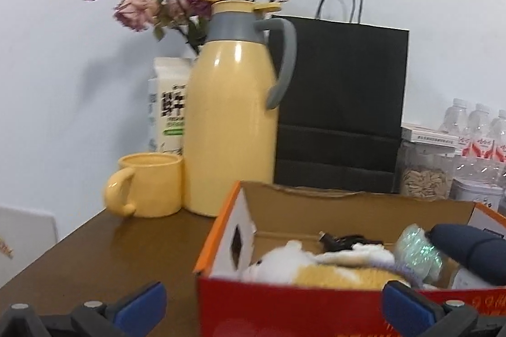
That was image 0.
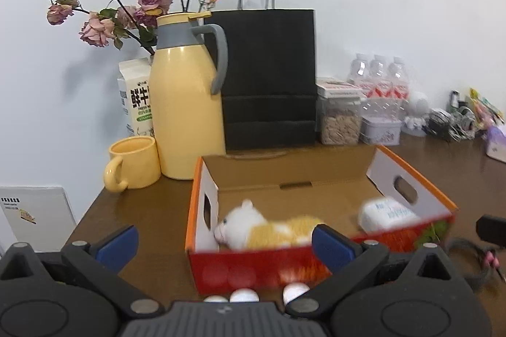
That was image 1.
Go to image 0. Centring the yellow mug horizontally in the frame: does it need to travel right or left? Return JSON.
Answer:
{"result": "right"}
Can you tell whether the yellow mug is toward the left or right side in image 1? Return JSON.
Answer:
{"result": "left"}
